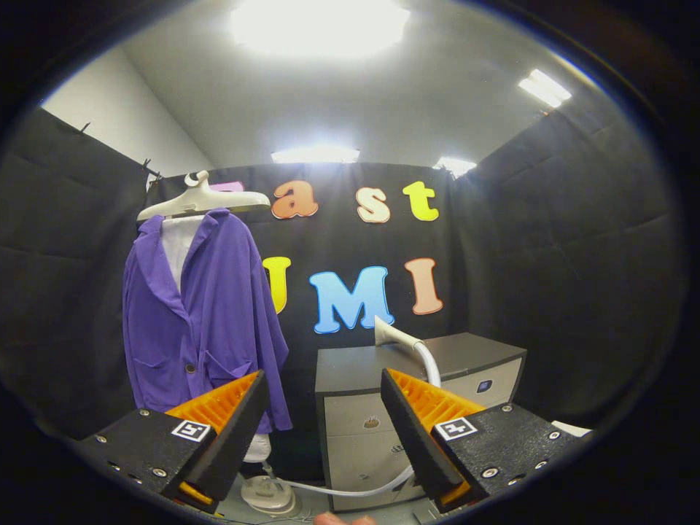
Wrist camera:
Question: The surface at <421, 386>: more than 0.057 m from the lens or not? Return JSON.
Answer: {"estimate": true}

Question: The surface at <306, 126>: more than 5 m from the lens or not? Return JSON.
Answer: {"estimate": false}

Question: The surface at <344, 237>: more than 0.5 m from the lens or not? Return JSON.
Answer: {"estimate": true}

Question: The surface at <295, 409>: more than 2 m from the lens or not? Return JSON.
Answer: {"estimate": false}

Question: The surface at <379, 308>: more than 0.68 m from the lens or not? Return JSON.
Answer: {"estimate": true}

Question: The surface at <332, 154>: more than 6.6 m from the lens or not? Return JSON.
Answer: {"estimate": false}

